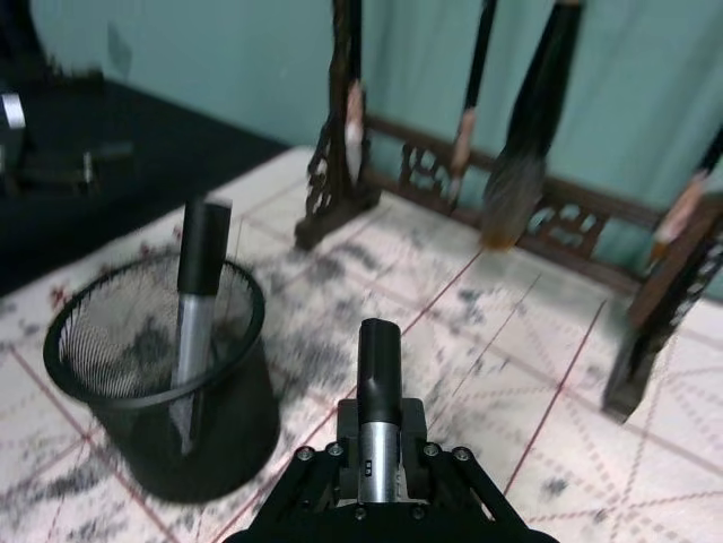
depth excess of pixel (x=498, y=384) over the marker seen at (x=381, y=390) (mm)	98
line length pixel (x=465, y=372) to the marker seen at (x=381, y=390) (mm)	118
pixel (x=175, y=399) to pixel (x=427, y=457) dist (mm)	89
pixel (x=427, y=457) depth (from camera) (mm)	142
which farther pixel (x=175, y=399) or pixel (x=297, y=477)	pixel (x=175, y=399)
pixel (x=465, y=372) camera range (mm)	263
